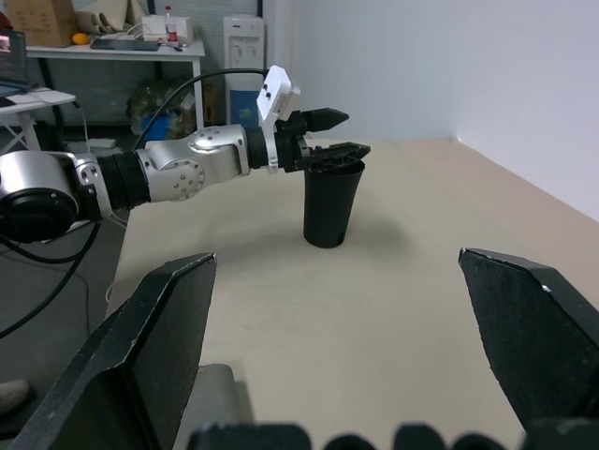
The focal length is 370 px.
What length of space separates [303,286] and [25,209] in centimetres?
28.2

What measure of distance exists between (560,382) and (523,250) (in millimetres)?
551

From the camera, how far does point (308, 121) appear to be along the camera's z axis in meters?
0.42

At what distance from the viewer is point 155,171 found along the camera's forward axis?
0.37 m

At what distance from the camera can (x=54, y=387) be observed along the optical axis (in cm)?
5.6

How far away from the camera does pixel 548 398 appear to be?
6.8 centimetres

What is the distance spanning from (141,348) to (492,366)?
78 mm

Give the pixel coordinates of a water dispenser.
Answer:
(243, 42)

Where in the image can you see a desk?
(122,54)

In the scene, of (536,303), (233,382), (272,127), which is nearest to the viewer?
(536,303)

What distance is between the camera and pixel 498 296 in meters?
0.08

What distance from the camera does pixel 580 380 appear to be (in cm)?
6.1

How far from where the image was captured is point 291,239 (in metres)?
0.51

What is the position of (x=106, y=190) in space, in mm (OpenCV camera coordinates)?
(-182, -34, 352)

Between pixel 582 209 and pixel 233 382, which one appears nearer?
pixel 233 382

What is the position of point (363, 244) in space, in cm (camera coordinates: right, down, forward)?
(9.4, 2.5, 51.5)

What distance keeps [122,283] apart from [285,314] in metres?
0.18

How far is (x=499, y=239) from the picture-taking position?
1.832 ft

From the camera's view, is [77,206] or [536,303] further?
[77,206]
